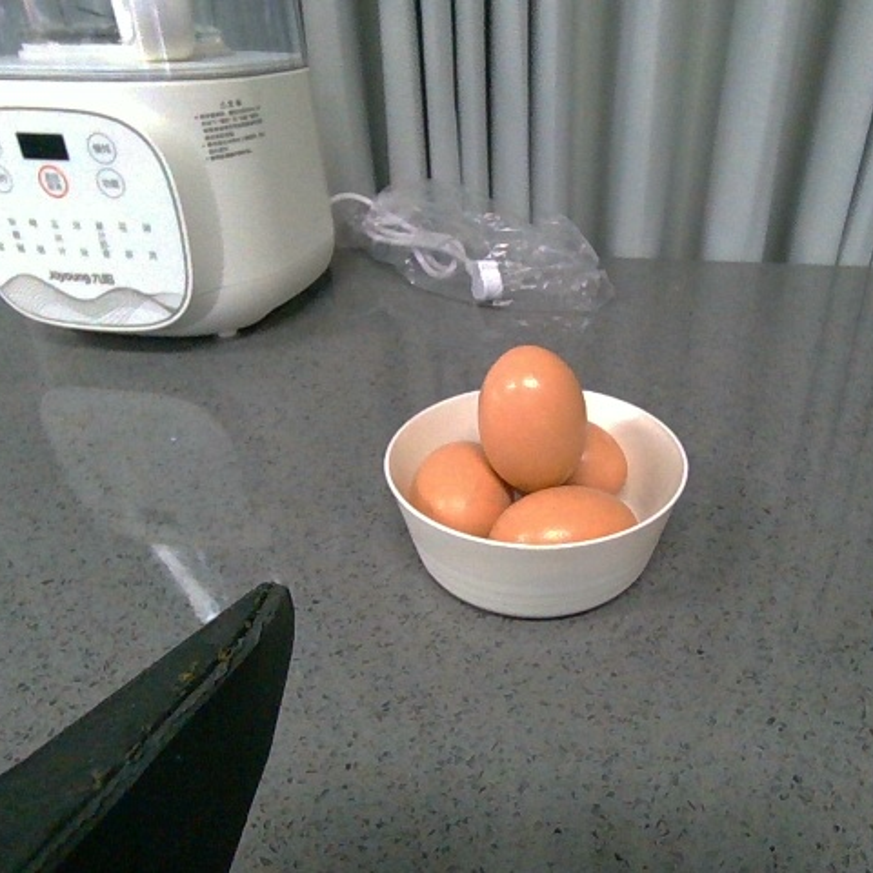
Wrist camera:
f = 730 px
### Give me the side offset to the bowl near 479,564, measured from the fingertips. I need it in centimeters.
left 2.1 centimeters

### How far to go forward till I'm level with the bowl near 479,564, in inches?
4.8 inches

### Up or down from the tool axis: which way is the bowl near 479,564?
down

